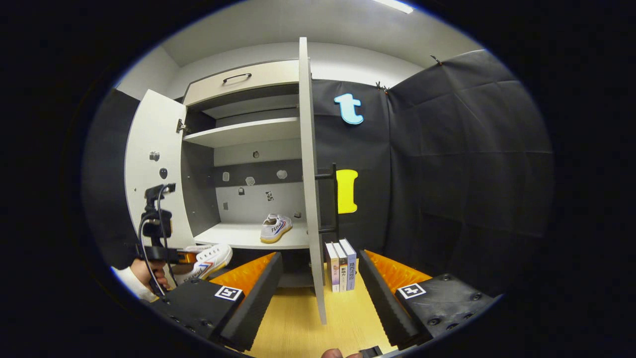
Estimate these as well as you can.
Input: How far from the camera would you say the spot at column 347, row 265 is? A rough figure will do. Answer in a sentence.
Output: The camera's distance to the spot at column 347, row 265 comes out to 56 centimetres.
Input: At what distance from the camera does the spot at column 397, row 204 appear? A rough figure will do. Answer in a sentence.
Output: Seen from the camera, the spot at column 397, row 204 lies at a depth of 102 centimetres.
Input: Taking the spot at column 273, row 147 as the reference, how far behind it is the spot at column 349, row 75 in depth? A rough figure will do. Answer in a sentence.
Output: Compared with the spot at column 273, row 147, the spot at column 349, row 75 is farther from the lens by 31 centimetres.
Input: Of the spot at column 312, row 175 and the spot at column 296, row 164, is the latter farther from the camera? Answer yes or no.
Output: Yes
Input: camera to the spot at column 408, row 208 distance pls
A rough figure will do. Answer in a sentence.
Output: In camera coordinates, the spot at column 408, row 208 has a depth of 94 centimetres.
